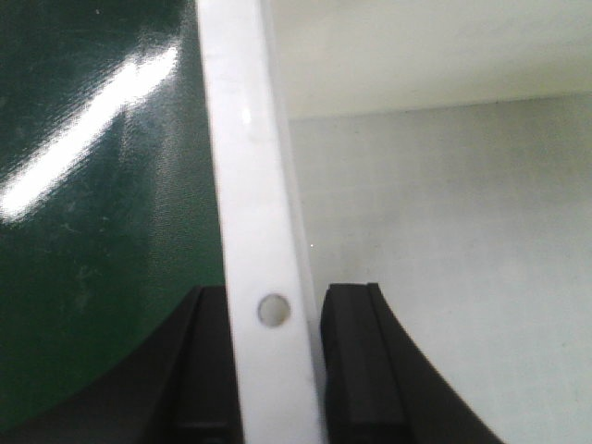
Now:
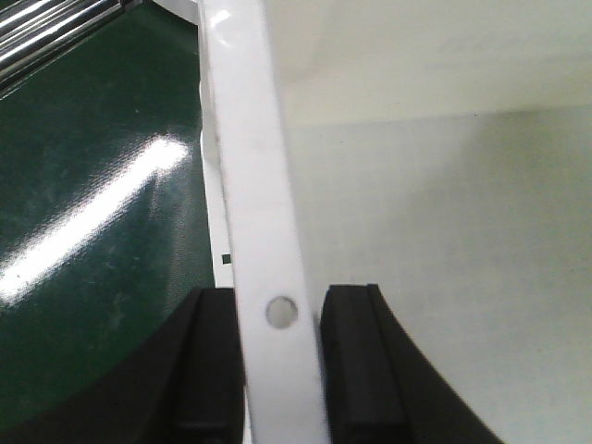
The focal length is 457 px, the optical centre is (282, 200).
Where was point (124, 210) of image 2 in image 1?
[85, 152]
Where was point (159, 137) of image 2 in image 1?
[129, 49]
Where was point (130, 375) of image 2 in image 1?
on the gripper
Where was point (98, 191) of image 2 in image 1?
[49, 127]
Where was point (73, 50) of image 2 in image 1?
out of view
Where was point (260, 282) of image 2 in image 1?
moved
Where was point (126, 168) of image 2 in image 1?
[85, 94]
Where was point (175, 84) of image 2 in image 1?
out of view
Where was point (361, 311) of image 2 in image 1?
on the gripper
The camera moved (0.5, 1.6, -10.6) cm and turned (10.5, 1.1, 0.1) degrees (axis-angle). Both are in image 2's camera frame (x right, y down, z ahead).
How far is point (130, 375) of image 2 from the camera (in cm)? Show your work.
Match in image 1: it moves with the camera, so can't triangulate
Depth by eye ≈ 7.5 cm
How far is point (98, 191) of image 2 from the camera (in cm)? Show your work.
Match in image 1: (49, 127)
Lens distortion: small
With the camera's turn undone = (49, 127) rotated by (-10.5, -1.1, -0.1) degrees = (41, 211)
Parallax in x = 41 - 98 = -57 px
Pixels from centre = 41 - 282 = -241 px
Depth = (focal length · move right - pixels from centre · move ahead) / parallax = (457 · 0.5 - (-241) · (-10.6)) / (-57) = (228.5 - 2554.6) / (-57) = -2326.1 / (-57) = 40.8 cm
